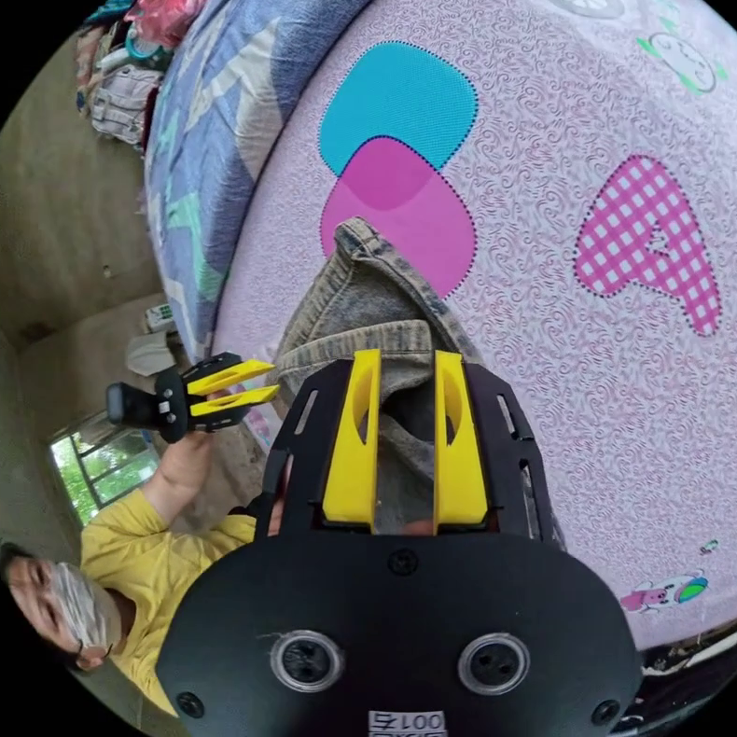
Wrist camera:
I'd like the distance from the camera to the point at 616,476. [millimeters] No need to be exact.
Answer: 216 mm
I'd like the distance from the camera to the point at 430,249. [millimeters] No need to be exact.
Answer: 283 mm
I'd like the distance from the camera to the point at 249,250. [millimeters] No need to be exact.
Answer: 556 mm
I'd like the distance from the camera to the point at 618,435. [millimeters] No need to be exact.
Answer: 205 mm
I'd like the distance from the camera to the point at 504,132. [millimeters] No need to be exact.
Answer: 171 mm
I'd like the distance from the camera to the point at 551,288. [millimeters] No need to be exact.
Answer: 210 mm
